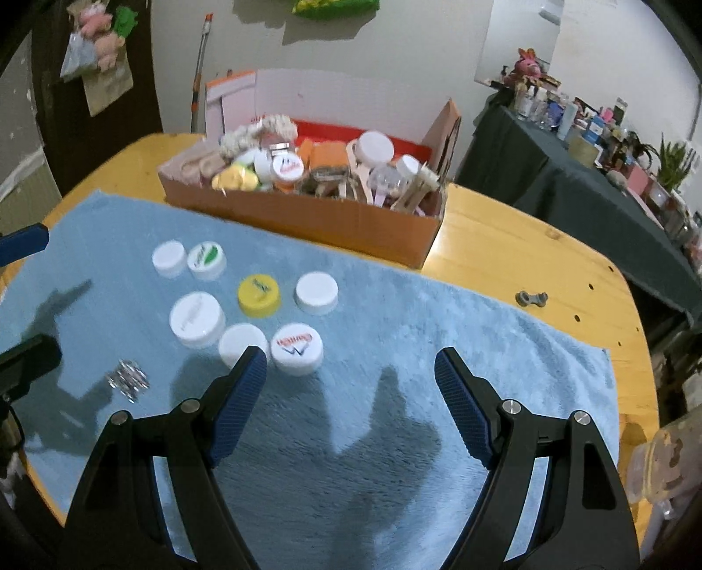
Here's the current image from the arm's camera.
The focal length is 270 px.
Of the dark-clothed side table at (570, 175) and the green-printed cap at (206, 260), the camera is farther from the dark-clothed side table.
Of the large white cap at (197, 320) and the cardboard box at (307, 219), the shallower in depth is the large white cap.
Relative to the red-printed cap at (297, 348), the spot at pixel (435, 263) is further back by 8.2 centimeters.
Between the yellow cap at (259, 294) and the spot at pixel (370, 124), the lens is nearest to the yellow cap at (259, 294).
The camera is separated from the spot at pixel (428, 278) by 21.2 centimeters.
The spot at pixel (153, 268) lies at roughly 18.9 centimeters from the camera.
